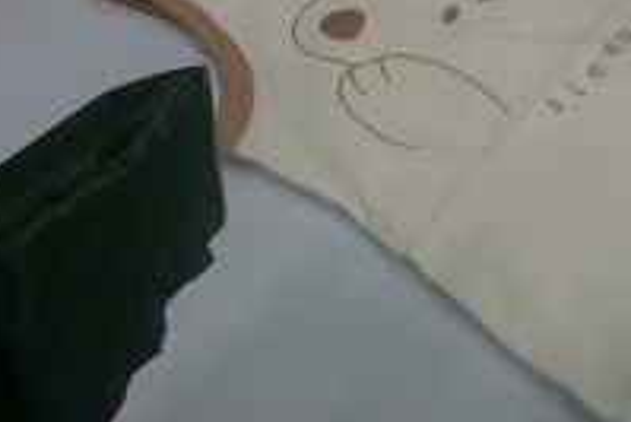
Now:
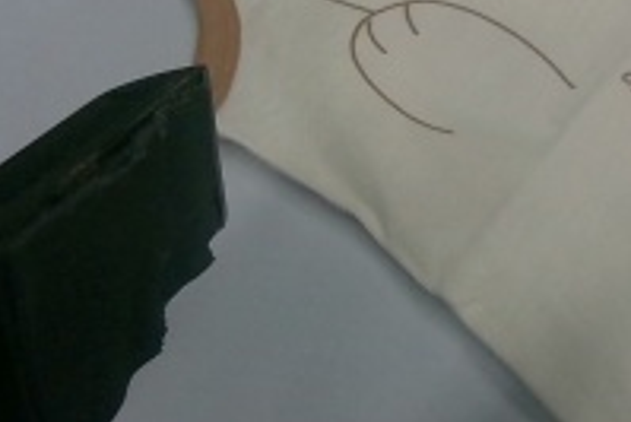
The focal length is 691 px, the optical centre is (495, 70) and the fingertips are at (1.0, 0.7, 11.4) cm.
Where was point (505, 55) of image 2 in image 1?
[456, 91]
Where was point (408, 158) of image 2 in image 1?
[383, 167]
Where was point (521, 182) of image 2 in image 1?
[468, 179]
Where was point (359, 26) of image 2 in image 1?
[345, 77]
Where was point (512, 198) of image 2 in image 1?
[461, 190]
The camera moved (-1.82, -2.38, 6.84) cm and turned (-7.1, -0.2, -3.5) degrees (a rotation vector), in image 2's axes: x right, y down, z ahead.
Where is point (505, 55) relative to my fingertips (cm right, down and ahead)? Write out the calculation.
In image 1: (456, 91)
Lens distortion: small
With the camera's turn undone = (456, 91) rotated by (7.1, 0.2, 3.5) degrees = (460, 3)
Disparity in y = 3 - 55 = -52 px
Pixels from centre = 3 - 70 = -67 px
Depth = (focal length * move down - pixels from centre * move ahead) / disparity = (691 * (-2.38) - (-67) * 6.84) / (-52) = (-1644.58 - (-458.28)) / (-52) = -1186.3 / (-52) = 22.8 cm
Right of the camera = (x - centre x) * depth / focal length = (505 - 495) * 22.8 / 691 = 0.3 cm
Down from the camera = (y - centre y) * depth / focal length = (55 - 70) * 22.8 / 691 = -0.5 cm
Offset = (right, down, depth) - fingertips = (0.3, -0.5, 22.8) - (1.0, 0.7, 11.4) = (-0.7, -1.2, 11.4) cm
Between the fingers? no
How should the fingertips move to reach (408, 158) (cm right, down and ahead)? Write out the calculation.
In image 1: (383, 167)
Lens distortion: small
With the camera's turn undone = (383, 167) rotated by (7.1, 0.2, 3.5) degrees = (383, 74)
Disparity in y = 74 - 158 = -84 px
Pixels from centre = 74 - 70 = 4 px
Depth = (focal length * move down - pixels from centre * move ahead) / disparity = (691 * (-2.38) - 4 * 6.84) / (-84) = (-1644.58 - 27.36) / (-84) = -1671.94 / (-84) = 19.9 cm
Right of the camera = (x - centre x) * depth / focal length = (408 - 495) * 19.9 / 691 = -2.5 cm
Down from the camera = (y - centre y) * depth / focal length = (158 - 70) * 19.9 / 691 = 2.5 cm
Offset = (right, down, depth) - fingertips = (-2.5, 2.5, 19.9) - (1.0, 0.7, 11.4) = (-3.5, 1.8, 8.5) cm
Between the fingers? no
